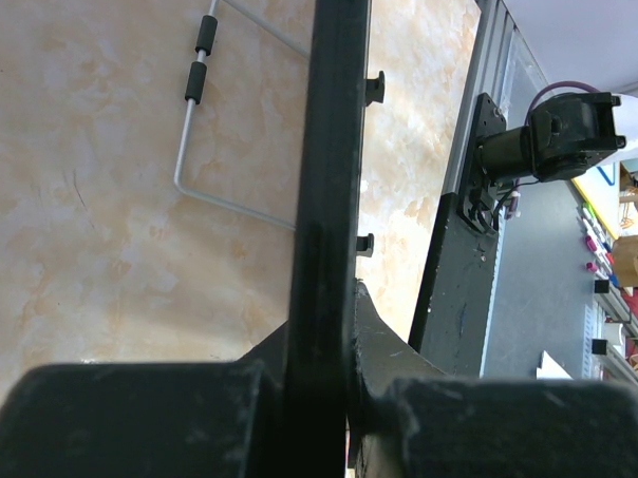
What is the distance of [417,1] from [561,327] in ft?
1.794

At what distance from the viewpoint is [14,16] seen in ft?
0.711

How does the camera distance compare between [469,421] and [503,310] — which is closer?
[469,421]

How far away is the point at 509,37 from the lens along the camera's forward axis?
655 mm

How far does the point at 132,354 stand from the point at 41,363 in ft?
0.142

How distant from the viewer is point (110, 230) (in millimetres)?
236

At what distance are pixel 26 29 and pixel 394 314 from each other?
0.342m

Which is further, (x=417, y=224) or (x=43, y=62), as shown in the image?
(x=417, y=224)

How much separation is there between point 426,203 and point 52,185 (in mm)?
349

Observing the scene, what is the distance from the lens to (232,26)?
30.5 cm

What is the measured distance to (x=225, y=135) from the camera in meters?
0.292

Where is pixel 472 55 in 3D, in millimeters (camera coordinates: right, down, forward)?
(220, -263, 581)

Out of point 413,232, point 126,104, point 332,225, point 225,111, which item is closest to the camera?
point 332,225

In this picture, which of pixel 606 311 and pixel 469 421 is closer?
pixel 469 421

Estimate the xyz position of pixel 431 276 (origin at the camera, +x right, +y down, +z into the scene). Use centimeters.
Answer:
(12.3, 4.1, 44.7)

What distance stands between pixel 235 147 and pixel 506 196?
40.8 cm

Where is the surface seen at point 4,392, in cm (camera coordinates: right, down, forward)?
(-15.0, 7.3, 19.9)

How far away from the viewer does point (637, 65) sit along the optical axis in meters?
0.696

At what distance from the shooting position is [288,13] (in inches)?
13.55

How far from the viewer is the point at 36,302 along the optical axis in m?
0.210

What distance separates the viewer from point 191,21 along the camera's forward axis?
284mm

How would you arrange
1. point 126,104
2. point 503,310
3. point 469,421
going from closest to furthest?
1. point 469,421
2. point 126,104
3. point 503,310

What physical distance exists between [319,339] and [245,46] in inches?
11.81
